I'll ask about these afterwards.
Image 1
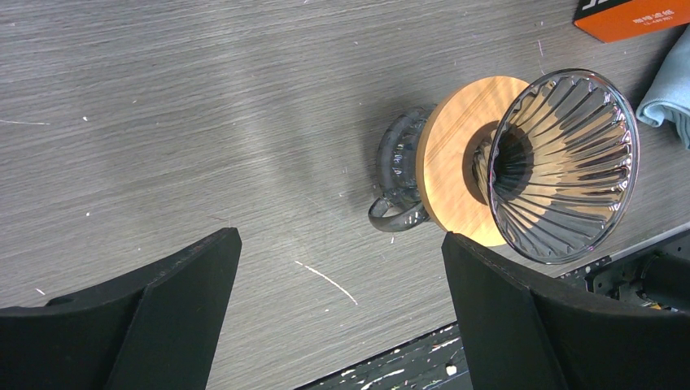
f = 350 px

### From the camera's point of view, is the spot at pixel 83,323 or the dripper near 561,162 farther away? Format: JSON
{"estimate": "dripper near 561,162"}

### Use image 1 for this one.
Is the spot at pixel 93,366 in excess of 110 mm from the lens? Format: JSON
{"estimate": false}

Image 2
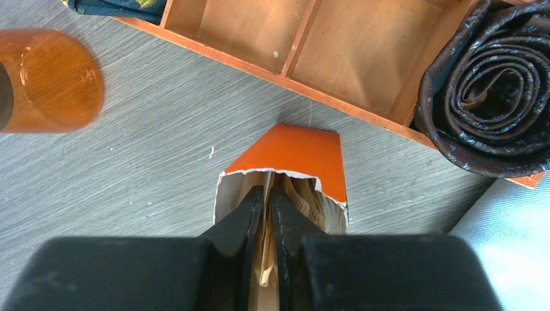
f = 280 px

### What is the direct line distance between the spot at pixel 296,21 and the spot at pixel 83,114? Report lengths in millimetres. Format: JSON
{"estimate_mm": 198}

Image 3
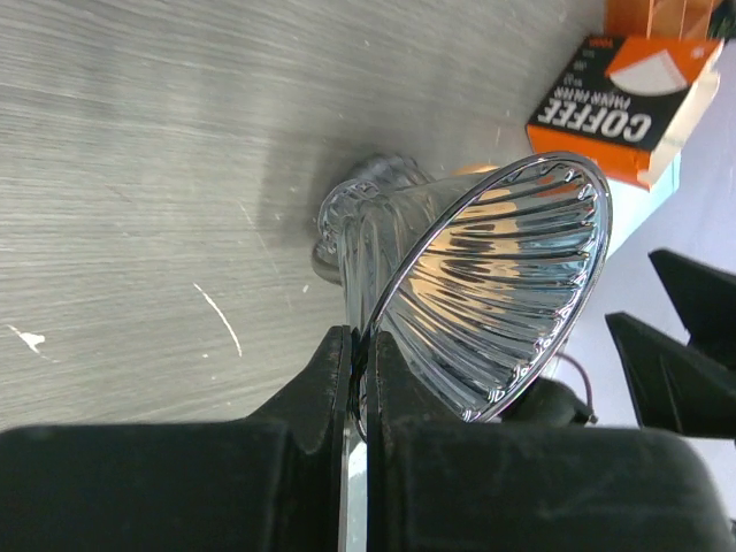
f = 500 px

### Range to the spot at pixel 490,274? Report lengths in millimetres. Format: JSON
{"estimate_mm": 177}

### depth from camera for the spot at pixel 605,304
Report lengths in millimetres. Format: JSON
{"estimate_mm": 866}

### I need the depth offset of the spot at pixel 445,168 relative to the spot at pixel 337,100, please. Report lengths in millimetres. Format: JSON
{"estimate_mm": 117}

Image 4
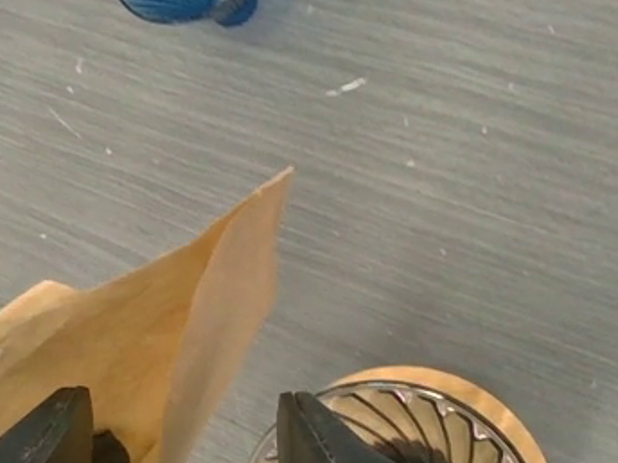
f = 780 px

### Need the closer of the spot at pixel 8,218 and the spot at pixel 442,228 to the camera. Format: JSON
{"estimate": "spot at pixel 442,228"}

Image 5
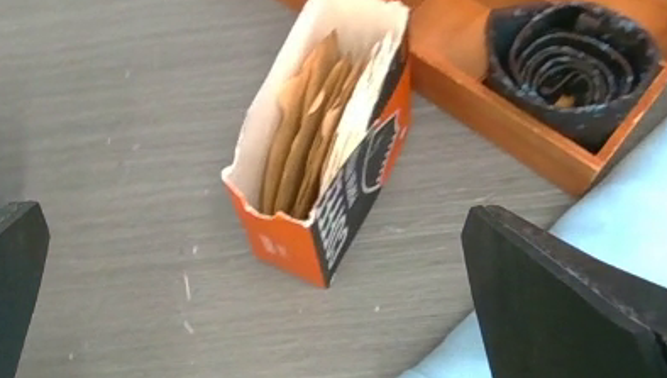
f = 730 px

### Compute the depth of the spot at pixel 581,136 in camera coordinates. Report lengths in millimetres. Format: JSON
{"estimate_mm": 451}

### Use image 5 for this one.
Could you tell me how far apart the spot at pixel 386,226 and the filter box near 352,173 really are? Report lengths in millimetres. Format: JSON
{"estimate_mm": 91}

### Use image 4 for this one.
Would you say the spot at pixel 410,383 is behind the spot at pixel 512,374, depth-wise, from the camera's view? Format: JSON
{"estimate": false}

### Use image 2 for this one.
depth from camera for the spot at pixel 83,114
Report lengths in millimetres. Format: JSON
{"estimate_mm": 244}

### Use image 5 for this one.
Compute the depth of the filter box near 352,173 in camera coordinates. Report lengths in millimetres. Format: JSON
{"estimate_mm": 407}

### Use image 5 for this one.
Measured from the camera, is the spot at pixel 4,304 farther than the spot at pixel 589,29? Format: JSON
{"estimate": false}

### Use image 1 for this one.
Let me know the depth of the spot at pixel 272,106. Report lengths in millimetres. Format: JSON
{"estimate_mm": 300}

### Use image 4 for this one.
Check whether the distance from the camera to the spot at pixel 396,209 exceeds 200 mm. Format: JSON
{"estimate": true}

